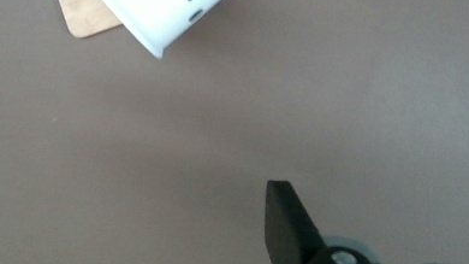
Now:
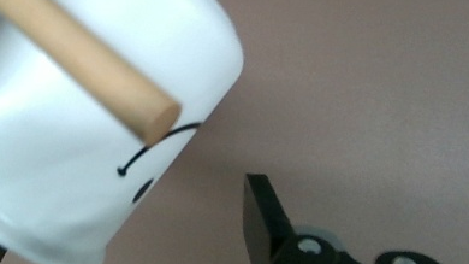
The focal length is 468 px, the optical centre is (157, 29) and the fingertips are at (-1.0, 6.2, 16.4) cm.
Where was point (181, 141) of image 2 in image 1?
out of view
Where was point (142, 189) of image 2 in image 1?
[195, 14]
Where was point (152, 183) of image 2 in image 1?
[200, 13]
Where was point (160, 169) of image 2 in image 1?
[207, 3]
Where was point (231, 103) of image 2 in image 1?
out of view
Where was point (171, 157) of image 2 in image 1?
out of view
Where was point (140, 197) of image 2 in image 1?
[193, 19]
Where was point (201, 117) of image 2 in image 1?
out of view
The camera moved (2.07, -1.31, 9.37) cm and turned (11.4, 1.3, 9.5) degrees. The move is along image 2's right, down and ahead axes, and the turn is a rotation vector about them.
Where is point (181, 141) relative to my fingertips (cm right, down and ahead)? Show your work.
Same point in image 1: out of view, so can't triangulate
Depth ≈ 14.7 cm
Right of the camera = (x - centre x) * depth / focal length = (181 - 157) * 14.7 / 468 = 0.8 cm
Down from the camera = (y - centre y) * depth / focal length = (141 - 29) * 14.7 / 468 = 3.5 cm
From the fingertips = (right, down, depth) - fingertips = (0.8, 3.5, 14.7) - (-1.0, 6.2, 16.4) = (1.8, -2.7, -1.7) cm
Between the fingers? no
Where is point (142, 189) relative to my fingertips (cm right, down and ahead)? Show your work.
Same point in image 1: (195, 14)
Lens distortion: small
With the camera's turn undone = (195, 14) rotated by (-11.4, -1.3, -9.5) degrees = (189, 102)
Parallax in y = 102 - 189 = -87 px
Pixels from centre = 102 - 29 = 73 px
Depth = (focal length * move down - pixels from centre * move ahead) / parallax = (468 * (-1.31) - 73 * 9.37) / (-87) = (-613.08 - 684.01) / (-87) = -1297.09 / (-87) = 14.9 cm
Right of the camera = (x - centre x) * depth / focal length = (142 - 157) * 14.9 / 468 = -0.5 cm
Down from the camera = (y - centre y) * depth / focal length = (189 - 29) * 14.9 / 468 = 5.1 cm
From the fingertips = (right, down, depth) - fingertips = (-0.5, 5.1, 14.9) - (-1.0, 6.2, 16.4) = (0.5, -1.1, -1.5) cm
Between the fingers? maybe
